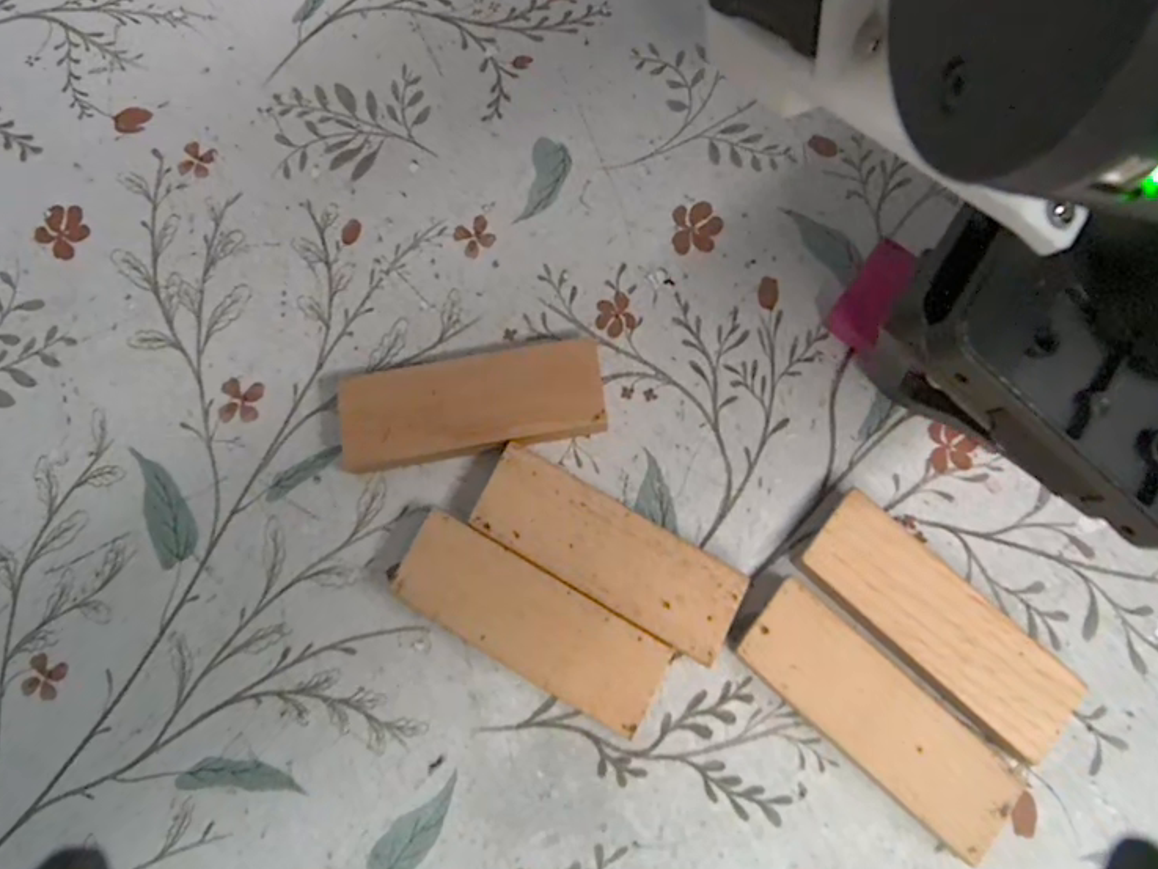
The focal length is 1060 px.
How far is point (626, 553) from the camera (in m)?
0.284
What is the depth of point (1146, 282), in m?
0.191
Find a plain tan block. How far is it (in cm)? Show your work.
Location: (547, 514)
Edge pixels: (487, 482), (729, 623)
Size in pixels = √((729 - 487)² + (623 - 482)²) = 280 px
Physical size ≈ 7.3 cm
Depth = focal length · physical size / size in pixels = 1060 · 7.3 / 280 = 27.6 cm
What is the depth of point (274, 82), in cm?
34.1
